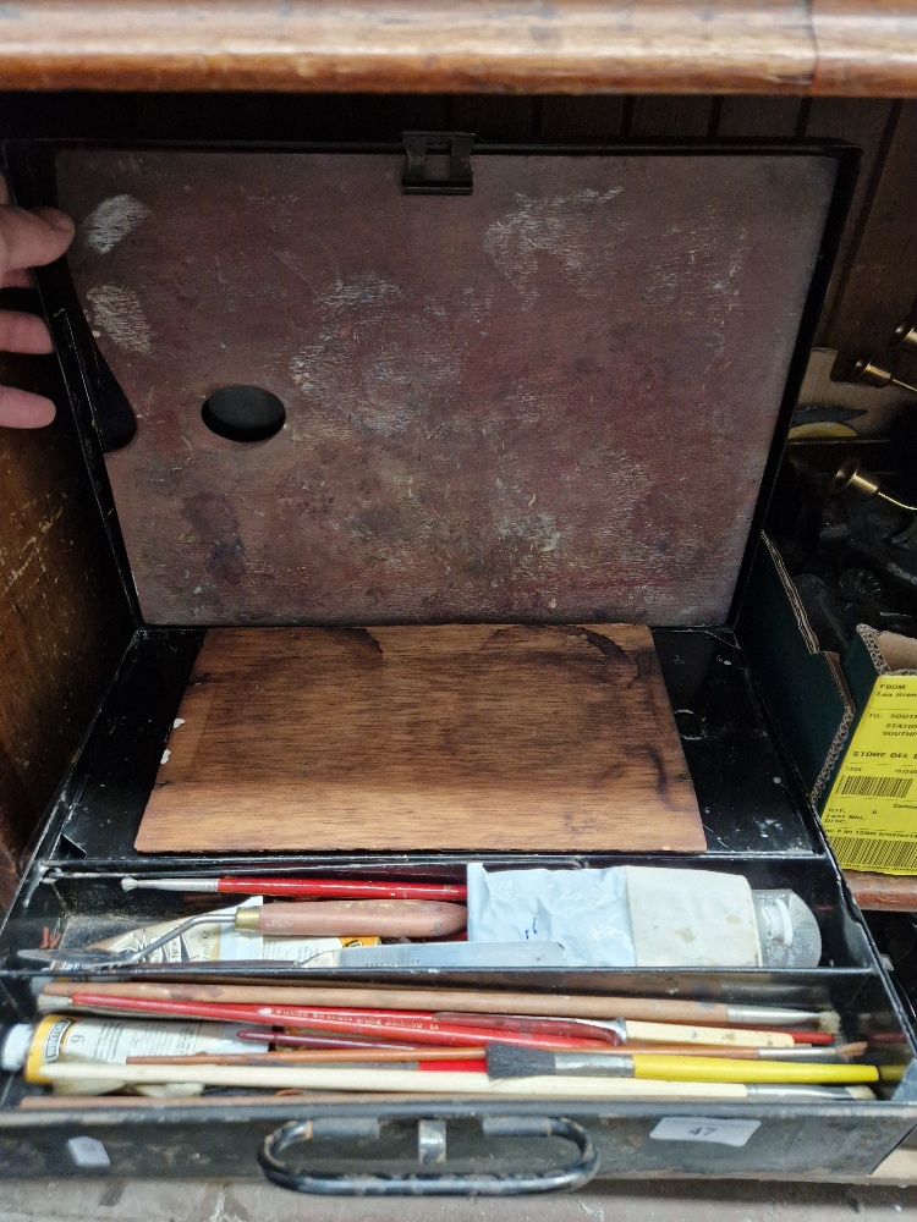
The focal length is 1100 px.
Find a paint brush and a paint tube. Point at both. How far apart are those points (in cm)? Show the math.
Paint brush: pixel (439, 1085), depth ~ 41.7 cm
Paint tube: pixel (644, 917), depth ~ 45.6 cm
Offset in the image plane ~ 10.0 cm
Depth offset = 45.6 - 41.7 = 3.9 cm
Total distance = sqrt(offset in the image plane**2 + depth offset**2) = sqrt(10.0**2 + 3.9**2) = 10.7 cm
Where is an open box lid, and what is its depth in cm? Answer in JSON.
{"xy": [449, 373], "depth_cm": 51.8}
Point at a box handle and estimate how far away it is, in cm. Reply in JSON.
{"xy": [429, 1157], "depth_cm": 40.1}
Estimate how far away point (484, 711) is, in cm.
54.1
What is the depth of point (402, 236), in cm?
47.9
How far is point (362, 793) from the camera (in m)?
0.50
